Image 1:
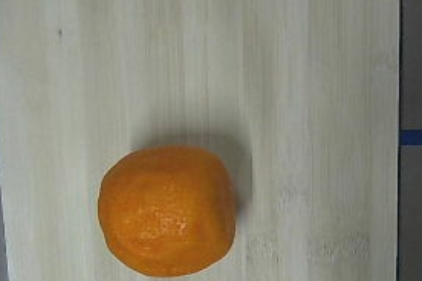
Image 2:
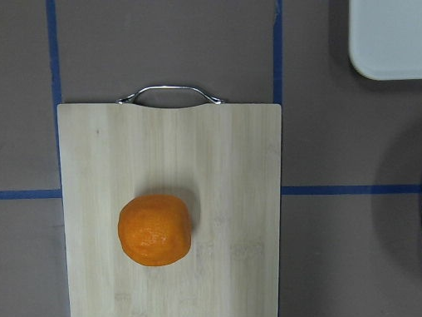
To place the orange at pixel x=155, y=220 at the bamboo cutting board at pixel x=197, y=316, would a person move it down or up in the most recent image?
Down
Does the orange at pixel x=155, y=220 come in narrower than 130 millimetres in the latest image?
Yep
